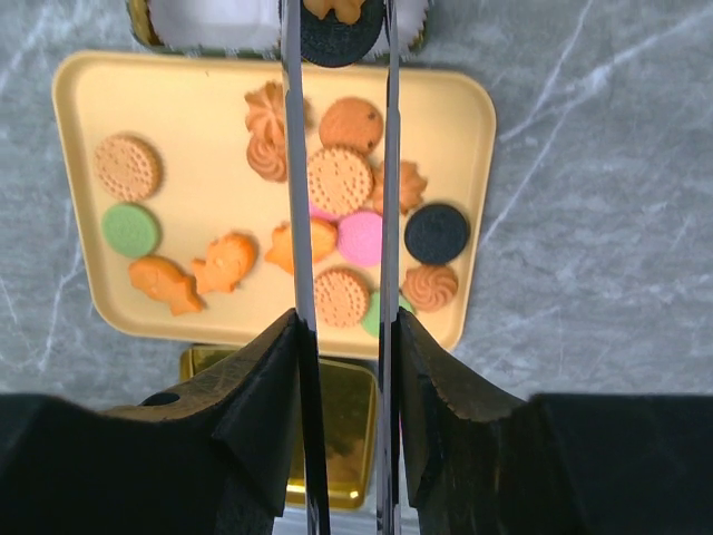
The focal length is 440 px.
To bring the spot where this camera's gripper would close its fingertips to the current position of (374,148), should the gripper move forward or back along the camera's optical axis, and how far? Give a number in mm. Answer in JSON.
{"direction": "forward", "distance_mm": 159}

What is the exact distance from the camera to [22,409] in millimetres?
34

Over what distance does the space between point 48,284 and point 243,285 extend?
17.7cm

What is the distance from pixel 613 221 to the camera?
320 millimetres

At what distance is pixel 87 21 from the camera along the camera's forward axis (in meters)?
0.30

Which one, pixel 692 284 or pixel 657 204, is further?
pixel 692 284

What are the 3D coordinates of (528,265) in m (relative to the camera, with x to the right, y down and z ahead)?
(0.127, 0.001, 0.338)

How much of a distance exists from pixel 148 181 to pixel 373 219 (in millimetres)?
168

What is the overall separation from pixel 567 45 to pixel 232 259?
275 mm

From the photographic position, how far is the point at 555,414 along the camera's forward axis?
33 millimetres

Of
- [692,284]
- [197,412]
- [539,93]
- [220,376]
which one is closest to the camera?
[197,412]

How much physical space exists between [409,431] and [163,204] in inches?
11.88

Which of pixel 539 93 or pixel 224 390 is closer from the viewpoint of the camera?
pixel 224 390

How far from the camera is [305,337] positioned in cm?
13.0

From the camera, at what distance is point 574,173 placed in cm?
31.0

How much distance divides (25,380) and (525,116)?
504 millimetres

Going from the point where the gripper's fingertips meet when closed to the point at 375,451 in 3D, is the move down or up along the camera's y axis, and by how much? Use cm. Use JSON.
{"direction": "down", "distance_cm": 15.7}

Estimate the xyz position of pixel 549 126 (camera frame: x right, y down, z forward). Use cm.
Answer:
(12.7, -9.5, 29.9)

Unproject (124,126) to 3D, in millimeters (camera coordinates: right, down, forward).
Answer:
(-176, -101, 317)

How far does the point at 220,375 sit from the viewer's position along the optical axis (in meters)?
0.09

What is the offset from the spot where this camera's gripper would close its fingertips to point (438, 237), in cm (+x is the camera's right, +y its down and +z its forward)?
(5.9, -3.8, 17.0)

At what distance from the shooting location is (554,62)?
284 mm

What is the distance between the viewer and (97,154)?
1.039ft

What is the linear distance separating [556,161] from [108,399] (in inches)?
17.71

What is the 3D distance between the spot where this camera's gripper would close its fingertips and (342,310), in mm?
195

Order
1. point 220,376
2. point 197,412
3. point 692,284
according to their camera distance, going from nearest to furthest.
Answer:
point 197,412 < point 220,376 < point 692,284

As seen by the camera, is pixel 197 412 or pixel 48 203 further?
pixel 48 203
